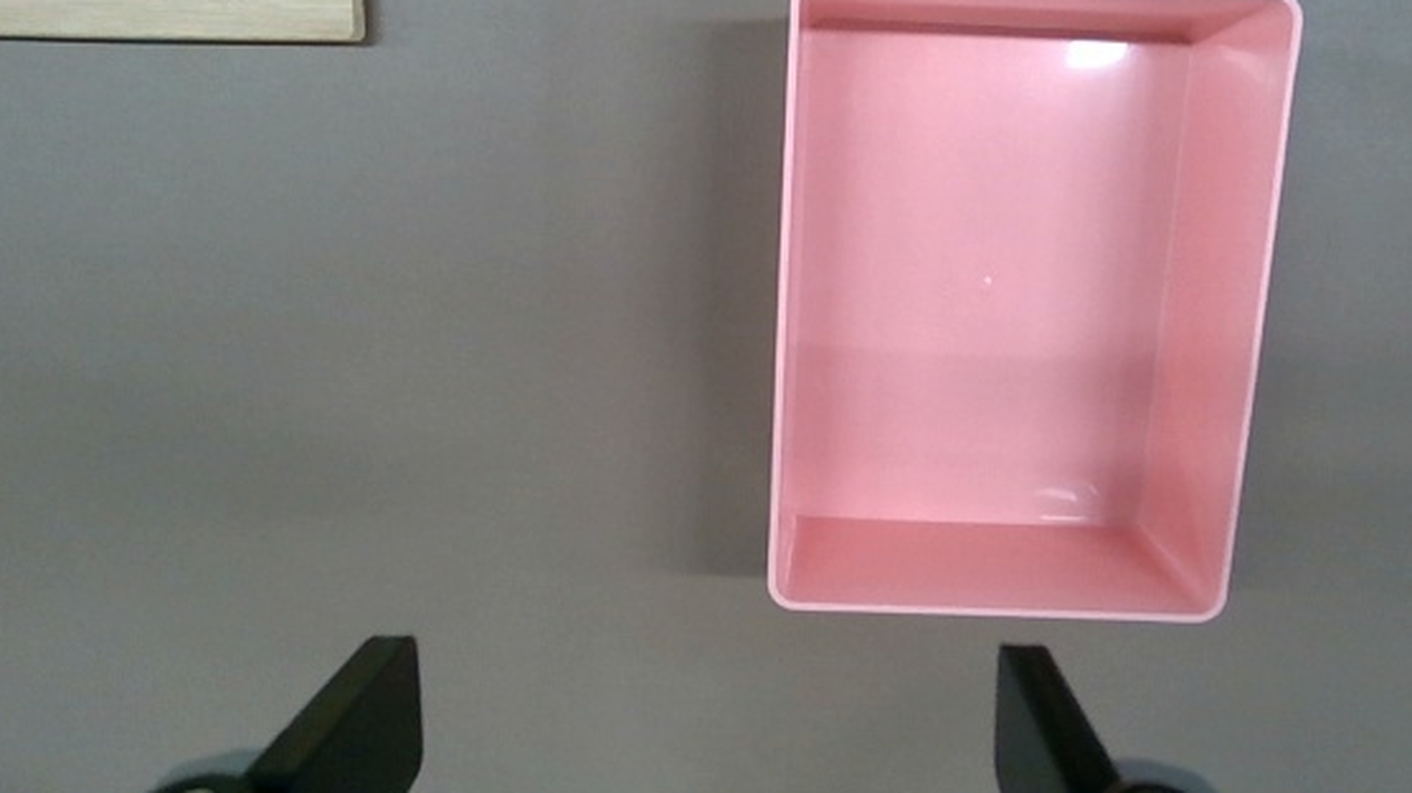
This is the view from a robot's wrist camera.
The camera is 57.4 cm above the work surface.
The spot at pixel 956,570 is 6.1 cm above the work surface.
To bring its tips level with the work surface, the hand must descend 42.4 cm.
